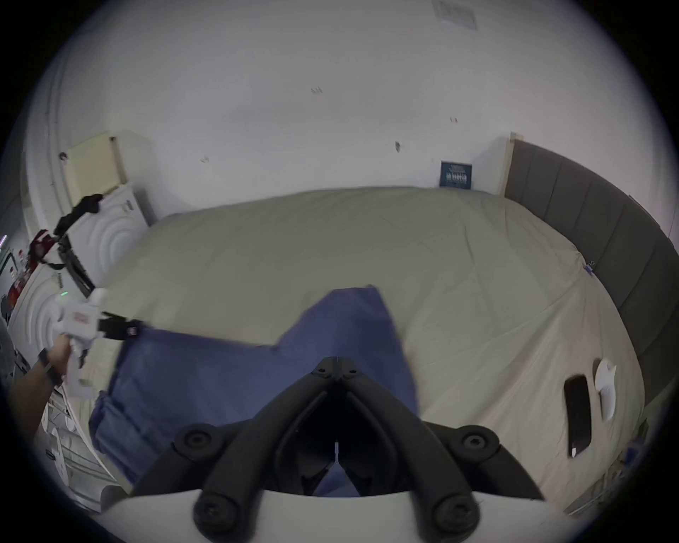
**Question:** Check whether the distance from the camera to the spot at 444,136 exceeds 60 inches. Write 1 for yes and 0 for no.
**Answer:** 0

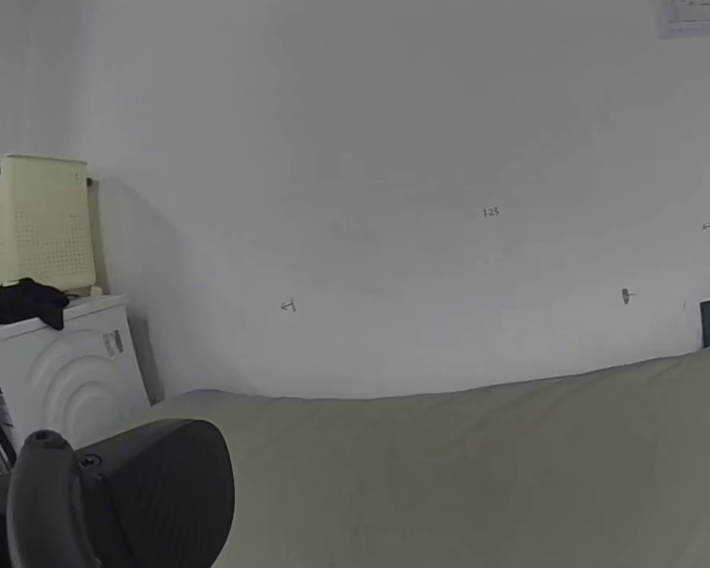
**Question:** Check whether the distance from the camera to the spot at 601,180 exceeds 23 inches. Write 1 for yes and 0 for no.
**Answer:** 1

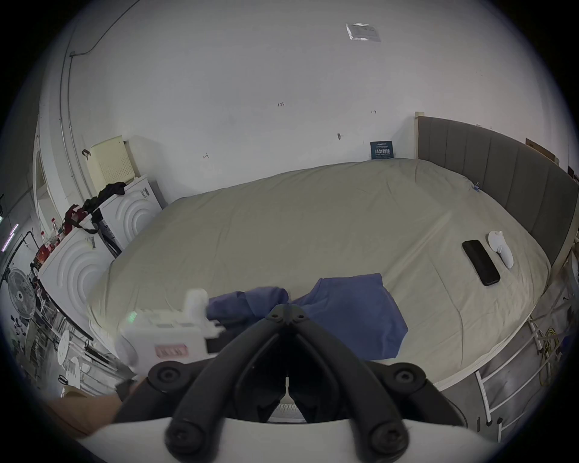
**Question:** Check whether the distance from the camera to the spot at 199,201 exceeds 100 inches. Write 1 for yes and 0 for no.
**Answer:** 0

